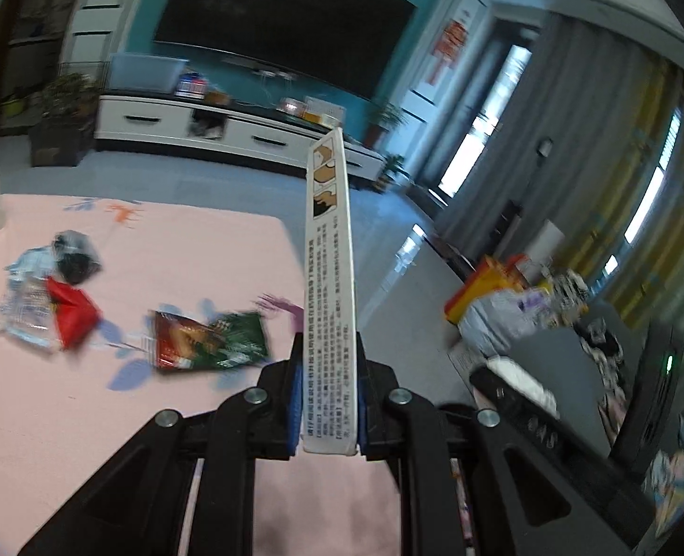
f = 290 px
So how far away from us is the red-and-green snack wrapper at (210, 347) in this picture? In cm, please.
27.1

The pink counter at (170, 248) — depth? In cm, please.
38.0

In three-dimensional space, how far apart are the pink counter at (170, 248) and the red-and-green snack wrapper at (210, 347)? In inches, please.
7.9

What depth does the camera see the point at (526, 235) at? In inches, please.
67.7

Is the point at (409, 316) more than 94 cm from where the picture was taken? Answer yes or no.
yes

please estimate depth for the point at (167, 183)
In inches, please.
49.5

